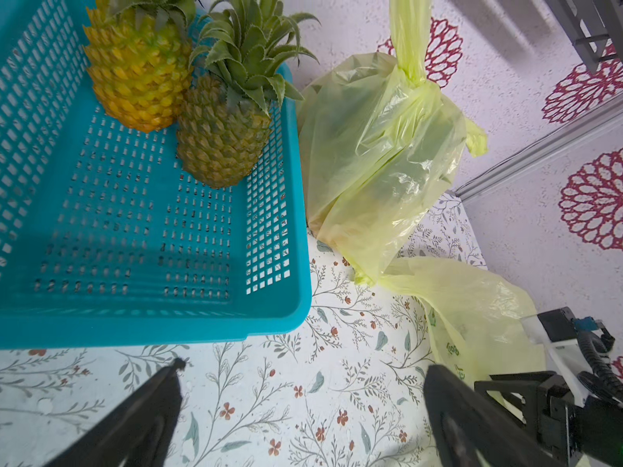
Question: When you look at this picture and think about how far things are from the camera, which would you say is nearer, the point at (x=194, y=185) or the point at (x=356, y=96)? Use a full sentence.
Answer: Looking at the point at (x=194, y=185) and the point at (x=356, y=96), the camera sits closer to the point at (x=356, y=96).

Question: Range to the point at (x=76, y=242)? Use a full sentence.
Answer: The depth of the point at (x=76, y=242) is 9.7 in.

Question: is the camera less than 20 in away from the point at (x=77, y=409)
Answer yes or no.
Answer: yes

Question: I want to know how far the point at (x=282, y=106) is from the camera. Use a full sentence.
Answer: The distance from the camera to the point at (x=282, y=106) is 13.0 in.

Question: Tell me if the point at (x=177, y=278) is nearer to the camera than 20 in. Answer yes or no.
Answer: yes

